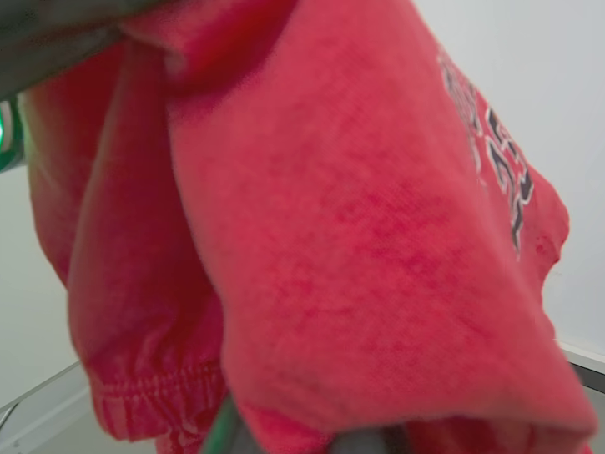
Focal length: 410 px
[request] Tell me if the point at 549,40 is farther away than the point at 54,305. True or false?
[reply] false
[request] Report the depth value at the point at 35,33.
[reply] about 50 mm
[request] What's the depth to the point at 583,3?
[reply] about 473 mm
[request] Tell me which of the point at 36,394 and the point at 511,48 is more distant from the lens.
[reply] the point at 36,394
